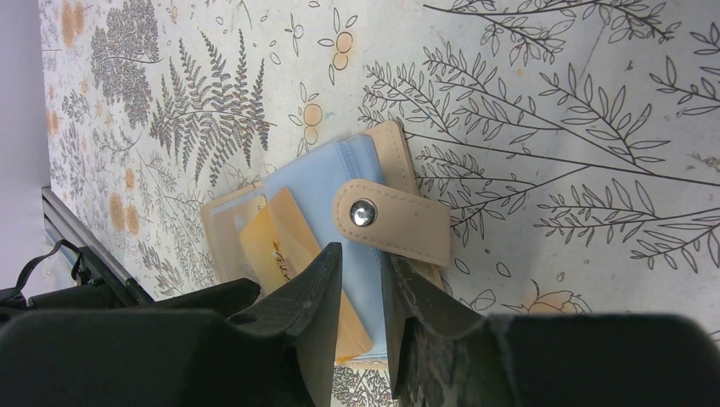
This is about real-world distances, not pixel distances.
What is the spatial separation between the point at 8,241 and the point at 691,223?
0.776 metres

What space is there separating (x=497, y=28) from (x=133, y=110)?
310mm

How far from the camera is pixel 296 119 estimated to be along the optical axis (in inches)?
7.37

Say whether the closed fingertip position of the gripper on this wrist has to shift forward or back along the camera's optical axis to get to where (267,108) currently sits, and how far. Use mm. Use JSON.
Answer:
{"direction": "forward", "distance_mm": 51}

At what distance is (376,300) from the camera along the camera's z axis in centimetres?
15.8

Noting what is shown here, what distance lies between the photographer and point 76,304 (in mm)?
347

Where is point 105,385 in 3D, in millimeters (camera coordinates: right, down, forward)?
(-21, 14, 30)

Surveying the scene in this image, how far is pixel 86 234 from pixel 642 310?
0.539m

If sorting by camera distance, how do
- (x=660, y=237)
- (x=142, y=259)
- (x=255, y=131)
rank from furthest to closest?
(x=142, y=259), (x=255, y=131), (x=660, y=237)

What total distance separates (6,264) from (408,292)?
734mm

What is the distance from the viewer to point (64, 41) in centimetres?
41.0

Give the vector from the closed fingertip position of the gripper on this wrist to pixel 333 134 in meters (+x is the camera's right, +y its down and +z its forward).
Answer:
(-0.013, -0.053, 0.023)

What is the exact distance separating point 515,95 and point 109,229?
0.424 metres

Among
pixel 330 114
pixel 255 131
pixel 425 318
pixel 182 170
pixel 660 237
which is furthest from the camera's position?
pixel 182 170

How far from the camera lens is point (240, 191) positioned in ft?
0.721

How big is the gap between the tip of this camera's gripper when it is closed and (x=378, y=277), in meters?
0.015

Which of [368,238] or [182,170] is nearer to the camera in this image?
[368,238]

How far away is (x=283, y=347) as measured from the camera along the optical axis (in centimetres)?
5.1

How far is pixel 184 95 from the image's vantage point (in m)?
0.255

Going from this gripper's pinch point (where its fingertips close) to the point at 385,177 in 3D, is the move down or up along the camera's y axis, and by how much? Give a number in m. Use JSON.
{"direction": "up", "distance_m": 0.031}

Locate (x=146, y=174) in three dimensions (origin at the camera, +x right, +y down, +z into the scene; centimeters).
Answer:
(-18.5, -2.9, 31.0)

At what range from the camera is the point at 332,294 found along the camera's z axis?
114 millimetres

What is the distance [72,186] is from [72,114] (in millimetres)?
94

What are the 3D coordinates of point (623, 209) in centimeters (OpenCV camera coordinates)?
(7.6, 0.1, 10.6)

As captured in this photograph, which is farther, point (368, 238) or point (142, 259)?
point (142, 259)

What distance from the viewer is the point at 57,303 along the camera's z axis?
0.342 metres
